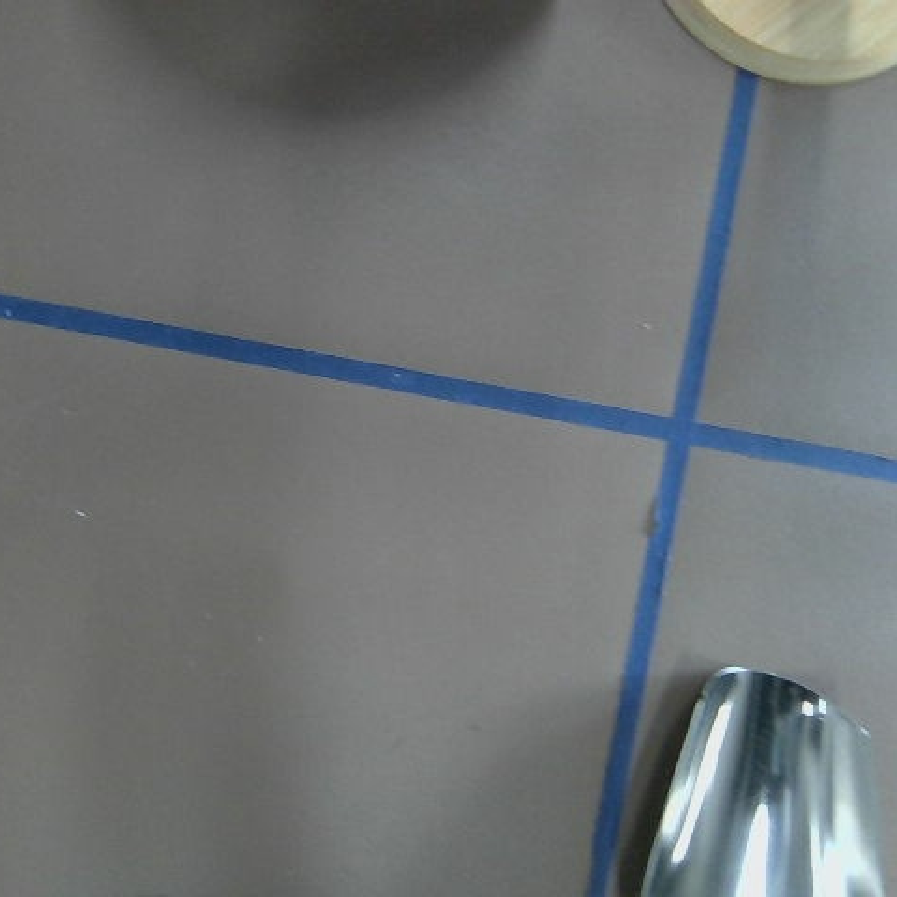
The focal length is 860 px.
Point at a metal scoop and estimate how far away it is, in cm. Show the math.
Location: (770, 804)
Endpoints: (671, 782), (873, 782)
Size in the image = 873 − 671 = 202 px
Physical size ≈ 8.3 cm
Distance = focal length × physical size / size in the image = 860 × 8.3 / 202 = 35.3 cm
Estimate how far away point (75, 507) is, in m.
0.36
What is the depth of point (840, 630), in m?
0.36
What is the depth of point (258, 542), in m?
0.36
